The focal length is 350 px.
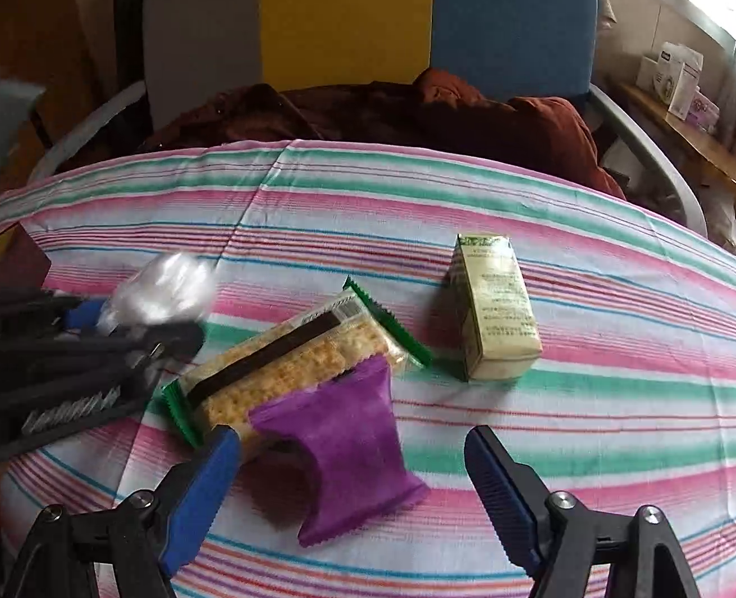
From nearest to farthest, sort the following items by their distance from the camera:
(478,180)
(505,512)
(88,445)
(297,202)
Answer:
1. (505,512)
2. (88,445)
3. (297,202)
4. (478,180)

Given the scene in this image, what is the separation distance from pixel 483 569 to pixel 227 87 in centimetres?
96.4

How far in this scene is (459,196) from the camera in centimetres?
24.5

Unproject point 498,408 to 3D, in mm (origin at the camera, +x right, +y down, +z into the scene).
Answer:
(64, 52, 152)

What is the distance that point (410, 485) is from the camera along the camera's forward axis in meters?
0.118

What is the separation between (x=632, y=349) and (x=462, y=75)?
2.222 ft

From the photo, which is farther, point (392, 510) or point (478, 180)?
point (478, 180)

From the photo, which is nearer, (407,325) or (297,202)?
(407,325)

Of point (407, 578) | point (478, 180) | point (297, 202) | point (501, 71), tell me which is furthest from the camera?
point (501, 71)

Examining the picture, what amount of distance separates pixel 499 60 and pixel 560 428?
0.744 meters

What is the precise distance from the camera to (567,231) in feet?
0.754

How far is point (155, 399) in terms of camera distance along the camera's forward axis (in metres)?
0.145

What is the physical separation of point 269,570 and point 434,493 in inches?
3.07

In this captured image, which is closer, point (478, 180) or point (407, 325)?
point (407, 325)

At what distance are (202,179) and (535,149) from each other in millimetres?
314

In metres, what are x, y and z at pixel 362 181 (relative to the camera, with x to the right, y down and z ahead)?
(-0.003, -0.090, 0.252)

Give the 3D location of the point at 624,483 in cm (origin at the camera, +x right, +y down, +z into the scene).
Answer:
(13.7, 9.1, 12.4)

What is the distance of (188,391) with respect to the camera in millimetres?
135

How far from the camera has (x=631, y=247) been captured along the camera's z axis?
226 millimetres

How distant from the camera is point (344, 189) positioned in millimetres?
245

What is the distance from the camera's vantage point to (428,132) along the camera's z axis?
1.443ft

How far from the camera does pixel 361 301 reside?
163 millimetres

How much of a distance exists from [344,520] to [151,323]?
0.113 meters
